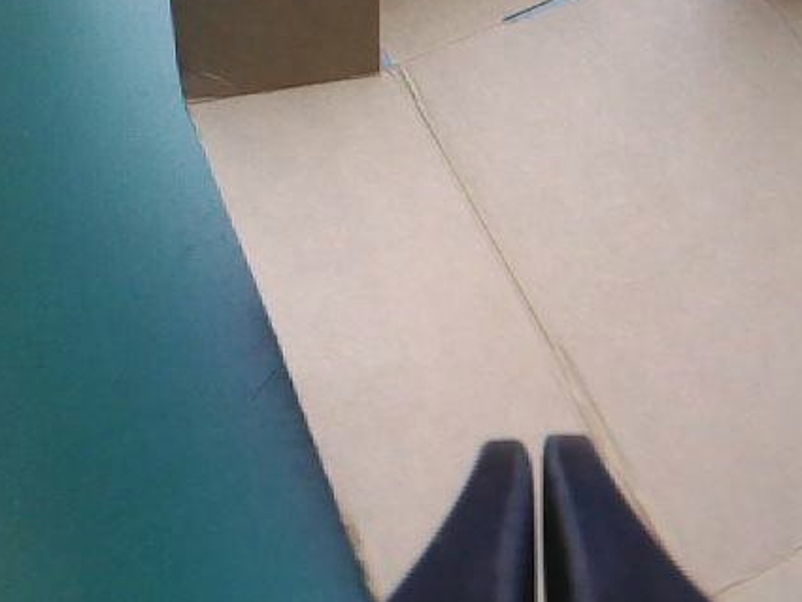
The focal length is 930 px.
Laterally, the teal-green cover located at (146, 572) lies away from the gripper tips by 13.9 cm to the left.
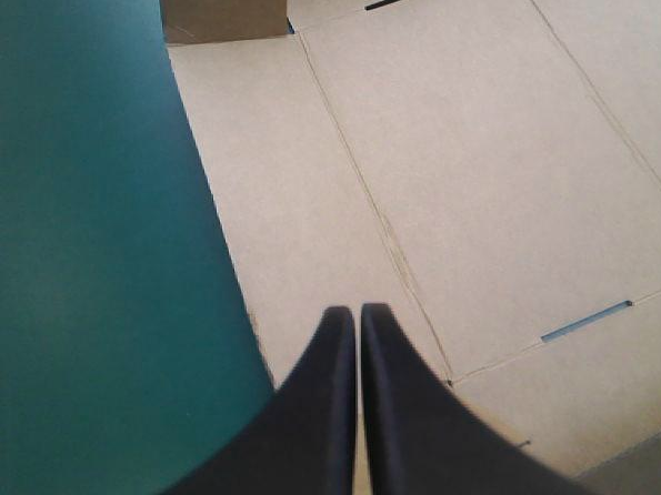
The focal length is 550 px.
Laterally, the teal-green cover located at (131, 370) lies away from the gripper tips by 13.2 cm to the left.
